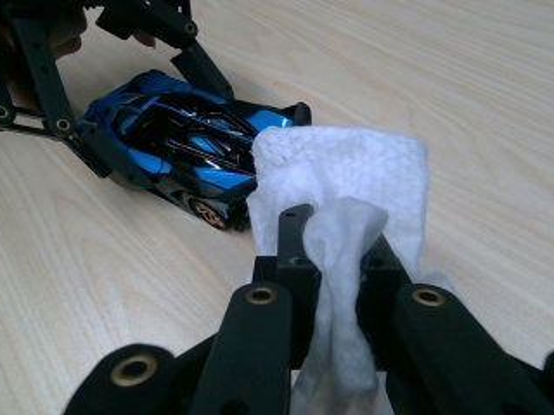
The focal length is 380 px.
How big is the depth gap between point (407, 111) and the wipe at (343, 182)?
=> 11.2 cm.
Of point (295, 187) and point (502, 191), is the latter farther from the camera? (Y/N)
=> Y.
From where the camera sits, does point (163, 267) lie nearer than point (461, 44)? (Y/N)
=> Y.
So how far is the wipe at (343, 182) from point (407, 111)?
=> 13.6 cm.
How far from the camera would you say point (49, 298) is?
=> 17.9 cm.
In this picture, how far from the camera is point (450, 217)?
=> 17.6 cm.
